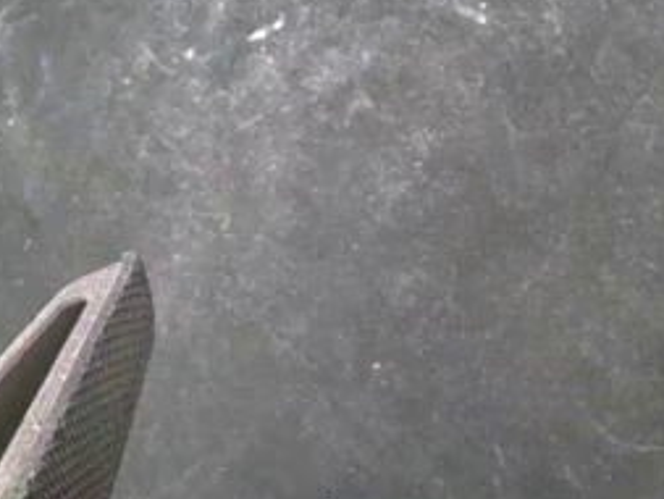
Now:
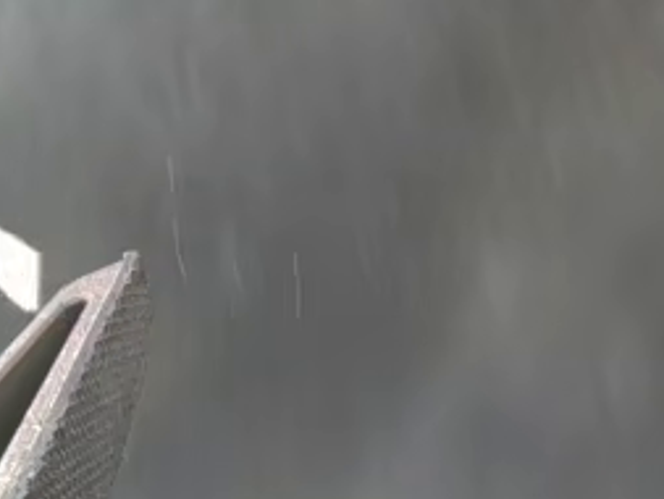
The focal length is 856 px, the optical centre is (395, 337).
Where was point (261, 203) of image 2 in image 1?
out of view
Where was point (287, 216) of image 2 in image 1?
out of view
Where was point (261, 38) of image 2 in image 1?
[471, 338]
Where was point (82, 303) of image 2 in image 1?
on the gripper
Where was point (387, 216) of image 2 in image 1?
out of view
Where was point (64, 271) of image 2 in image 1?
out of view
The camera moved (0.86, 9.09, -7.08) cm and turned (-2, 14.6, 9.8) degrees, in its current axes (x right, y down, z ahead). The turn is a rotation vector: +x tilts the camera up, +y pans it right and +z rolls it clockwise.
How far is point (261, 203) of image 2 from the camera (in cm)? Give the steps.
In image 1: out of view, so can't triangulate
Depth by eye ~ 27.2 cm
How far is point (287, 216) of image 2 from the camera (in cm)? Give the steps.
In image 1: out of view, so can't triangulate
Depth by eye ~ 27.0 cm
